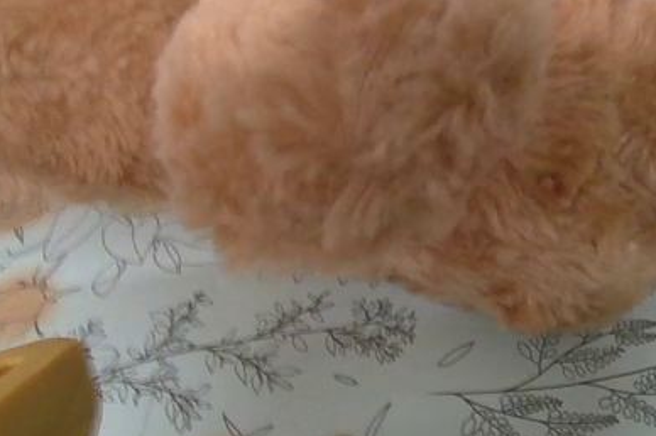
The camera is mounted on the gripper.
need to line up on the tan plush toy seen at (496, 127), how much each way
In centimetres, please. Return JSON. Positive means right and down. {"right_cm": 1.1, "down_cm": -4.0}
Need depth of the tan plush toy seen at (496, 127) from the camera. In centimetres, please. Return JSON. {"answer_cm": 7.3}
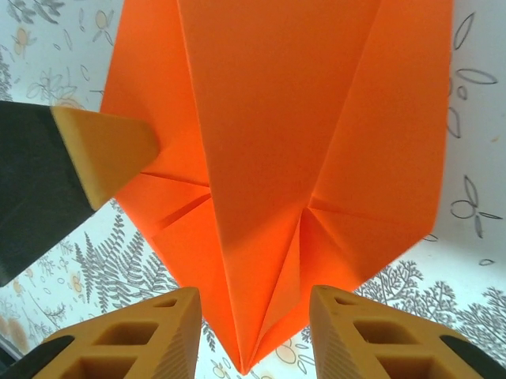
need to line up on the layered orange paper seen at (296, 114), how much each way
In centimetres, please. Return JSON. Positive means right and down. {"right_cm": 1.3, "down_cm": -5.0}
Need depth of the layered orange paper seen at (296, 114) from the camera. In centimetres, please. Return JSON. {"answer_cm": 9.9}
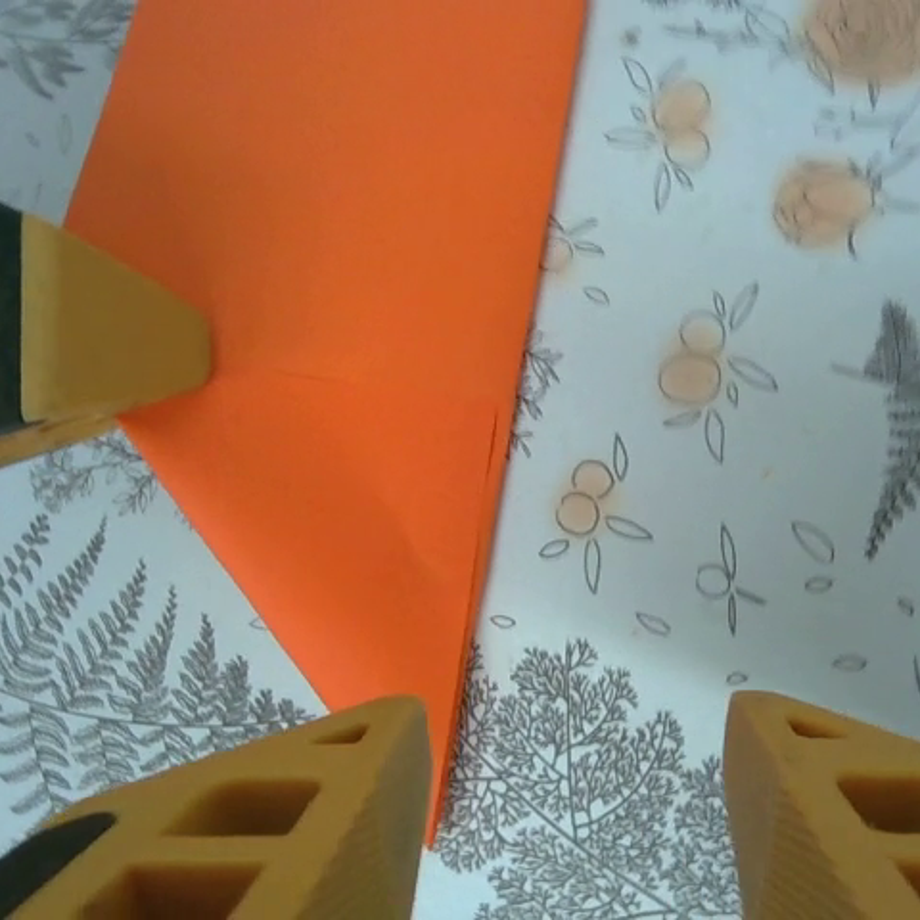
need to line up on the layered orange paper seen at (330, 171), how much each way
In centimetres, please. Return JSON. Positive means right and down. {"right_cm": -5.7, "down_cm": -5.5}
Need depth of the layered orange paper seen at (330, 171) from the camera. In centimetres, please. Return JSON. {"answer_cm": 17.4}
